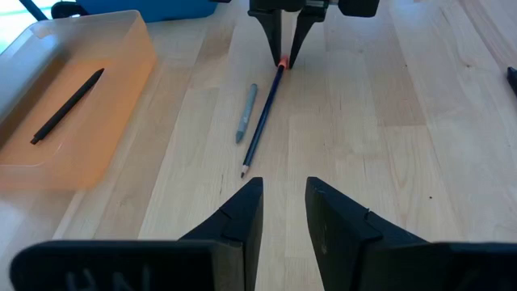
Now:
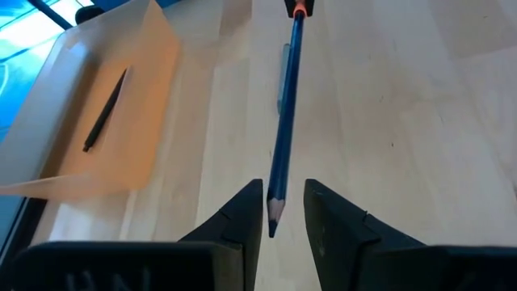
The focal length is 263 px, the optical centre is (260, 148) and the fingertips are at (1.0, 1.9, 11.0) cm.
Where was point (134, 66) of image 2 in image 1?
[108, 69]
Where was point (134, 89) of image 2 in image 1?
[104, 93]
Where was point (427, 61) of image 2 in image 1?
[362, 123]
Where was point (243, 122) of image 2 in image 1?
[203, 146]
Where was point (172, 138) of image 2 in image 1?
[131, 147]
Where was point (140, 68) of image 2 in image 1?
[114, 72]
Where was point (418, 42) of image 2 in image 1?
[358, 107]
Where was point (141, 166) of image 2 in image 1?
[94, 168]
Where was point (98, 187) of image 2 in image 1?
[41, 182]
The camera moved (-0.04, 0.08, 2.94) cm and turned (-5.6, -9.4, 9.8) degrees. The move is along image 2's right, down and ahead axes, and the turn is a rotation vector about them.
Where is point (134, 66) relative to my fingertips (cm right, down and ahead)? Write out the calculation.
Same point in image 1: (108, 69)
Lens distortion: small
Corrected for the turn = (108, 69) rotated by (5.6, 9.4, -9.8) degrees = (145, 70)
Parallax in x = 145 - 134 = 11 px
Pixels from centre = 145 - 260 = -115 px
Depth = (focal length * move right - pixels from centre * move ahead) / parallax = (263 * (-0.04) - (-115) * 2.94) / 11 = (-10.52 - (-338.1)) / 11 = 327.58 / 11 = 29.8 cm
Right of the camera: about -14.5 cm
Down from the camera: about -9.4 cm
From the fingertips = (right, down, depth) - fingertips = (-14.5, -9.4, 29.8) - (1.0, 1.9, 11.0) = (-15.5, -11.3, 18.8) cm
Is that point where the fingertips would close? no
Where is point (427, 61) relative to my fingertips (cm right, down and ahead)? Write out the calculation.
Same point in image 1: (362, 123)
Lens distortion: small, but the point shifts too little to triangulate reliably
Estimated depth: about 22.5 cm
Right of the camera: about 14.5 cm
Down from the camera: about -7.6 cm
From the fingertips = (right, down, depth) - fingertips = (14.5, -7.6, 22.5) - (1.0, 1.9, 11.0) = (13.5, -9.5, 11.5) cm
Is that point where the fingertips would close? no
